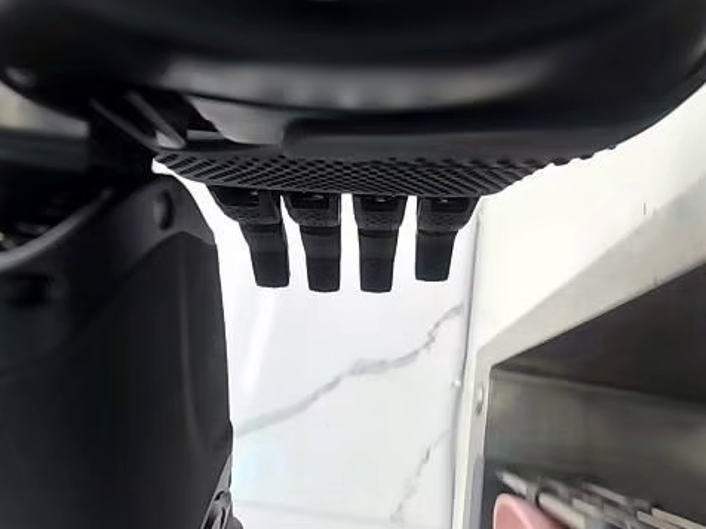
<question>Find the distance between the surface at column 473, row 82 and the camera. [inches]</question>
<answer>2.1</answer>
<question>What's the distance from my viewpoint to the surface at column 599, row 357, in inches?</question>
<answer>8.1</answer>
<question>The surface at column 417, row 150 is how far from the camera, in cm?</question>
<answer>6.4</answer>
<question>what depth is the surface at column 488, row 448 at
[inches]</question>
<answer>10.8</answer>
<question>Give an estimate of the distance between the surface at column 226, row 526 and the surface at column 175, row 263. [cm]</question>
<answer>5.7</answer>
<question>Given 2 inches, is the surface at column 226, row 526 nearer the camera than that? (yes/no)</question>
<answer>No.</answer>
